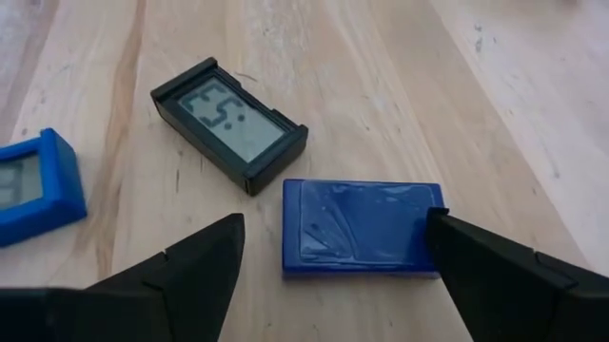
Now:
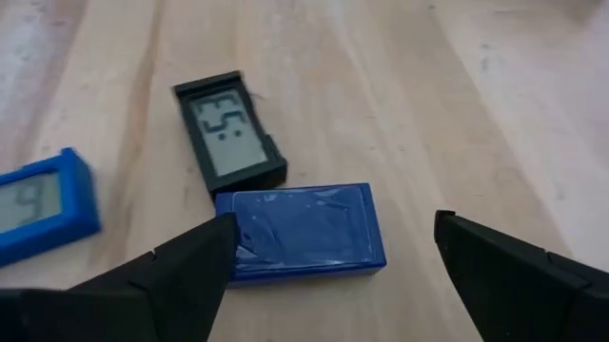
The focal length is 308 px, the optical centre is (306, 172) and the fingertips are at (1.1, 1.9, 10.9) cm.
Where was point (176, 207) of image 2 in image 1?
[167, 191]
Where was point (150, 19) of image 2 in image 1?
out of view
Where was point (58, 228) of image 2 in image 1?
[40, 213]
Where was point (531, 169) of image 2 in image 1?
[527, 148]
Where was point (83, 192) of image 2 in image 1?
[66, 175]
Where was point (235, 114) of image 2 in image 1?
[228, 101]
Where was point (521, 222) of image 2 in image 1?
[519, 200]
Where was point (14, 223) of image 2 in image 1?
out of view
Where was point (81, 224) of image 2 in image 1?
[65, 209]
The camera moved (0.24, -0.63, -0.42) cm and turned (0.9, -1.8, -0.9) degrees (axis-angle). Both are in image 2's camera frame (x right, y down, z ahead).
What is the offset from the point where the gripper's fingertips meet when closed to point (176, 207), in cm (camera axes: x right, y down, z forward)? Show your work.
Same point in image 1: (167, 191)
Lens distortion: small
Without the rotation = (167, 191) rotated by (-0.9, 1.8, 0.9) degrees = (178, 193)
Parallax in y = 193 - 207 = -14 px
Pixels from centre = 193 - 172 = 21 px
Depth = (focal length * move down - pixels from centre * move ahead) / parallax = (308 * (-0.63) - 21 * (-0.42)) / (-14) = (-194.04 - (-8.82)) / (-14) = -185.22 / (-14) = 13.2 cm
Right of the camera = (x - centre x) * depth / focal length = (176 - 306) * 13.2 / 308 = -5.6 cm
Down from the camera = (y - centre y) * depth / focal length = (207 - 172) * 13.2 / 308 = 1.5 cm
From the fingertips = (right, down, depth) - fingertips = (-5.6, 1.5, 13.2) - (1.1, 1.9, 10.9) = (-6.7, -0.4, 2.3) cm
Would closing now pinch that exact spot? no
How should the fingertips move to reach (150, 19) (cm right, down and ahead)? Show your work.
Same point in image 1: out of view, so can't triangulate
Estimated depth ≈ 18.2 cm
Right of the camera ≈ -9.3 cm
Down from the camera ≈ -9.2 cm
From the fingertips = (right, down, depth) - fingertips = (-9.3, -9.2, 18.2) - (1.1, 1.9, 10.9) = (-10.4, -11.1, 7.3) cm
Would closing now pinch that exact spot? no
